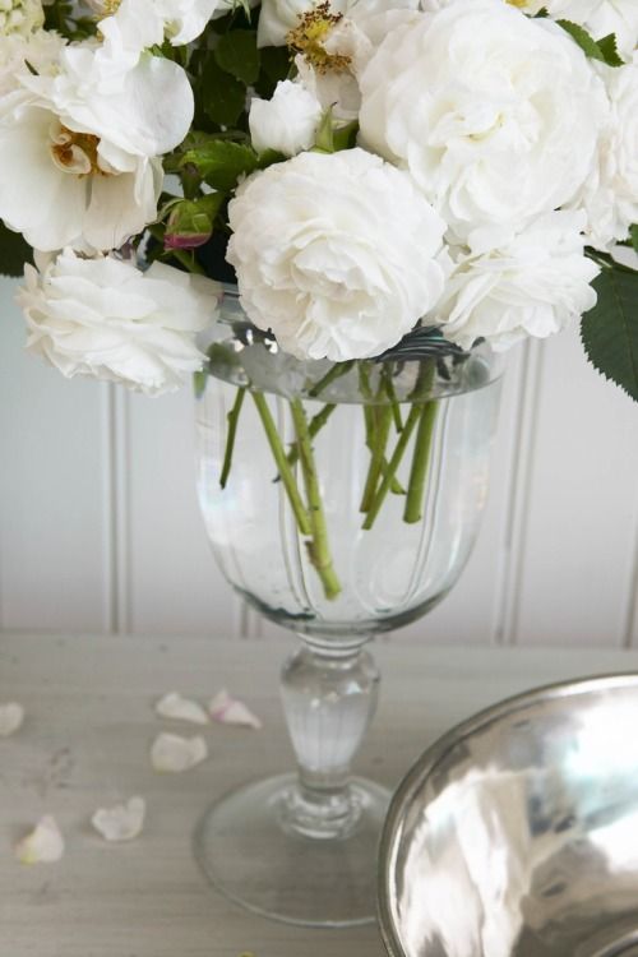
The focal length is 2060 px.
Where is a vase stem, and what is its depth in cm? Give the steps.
Position in the image: (326, 734)
Opposite edges: (318, 836), (336, 650)
Apparent size = √((336 − 318)² + (836 − 650)²) = 187 px
Physical size ≈ 7.4 cm
Depth = focal length × physical size ÷ apparent size = 2060 × 7.4 ÷ 187 = 81.5 cm
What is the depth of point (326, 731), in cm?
80.6
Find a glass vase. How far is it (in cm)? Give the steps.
Position in the image: (328, 576)
Opposite edges: (297, 923), (359, 361)
Apparent size = √((359 − 297)² + (923 − 361)²) = 565 px
Physical size ≈ 21.1 cm
Depth = focal length × physical size ÷ apparent size = 2060 × 21.1 ÷ 565 = 76.9 cm
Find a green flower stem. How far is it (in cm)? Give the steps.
Position in the image: (314, 504)
Opposite edges: (296, 400), (329, 596)
Apparent size = √((329 − 296)² + (596 − 400)²) = 199 px
Physical size ≈ 7.3 cm
Depth = focal length × physical size ÷ apparent size = 2060 × 7.3 ÷ 199 = 75.6 cm
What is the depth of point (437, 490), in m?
0.763
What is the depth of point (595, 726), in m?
0.760
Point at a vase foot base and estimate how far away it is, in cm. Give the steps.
Position in the image: (291, 856)
Opposite edges: (197, 836), (375, 874)
Apparent size = √((375 − 197)² + (874 − 836)²) = 182 px
Physical size ≈ 7.2 cm
Depth = focal length × physical size ÷ apparent size = 2060 × 7.2 ÷ 182 = 81.5 cm
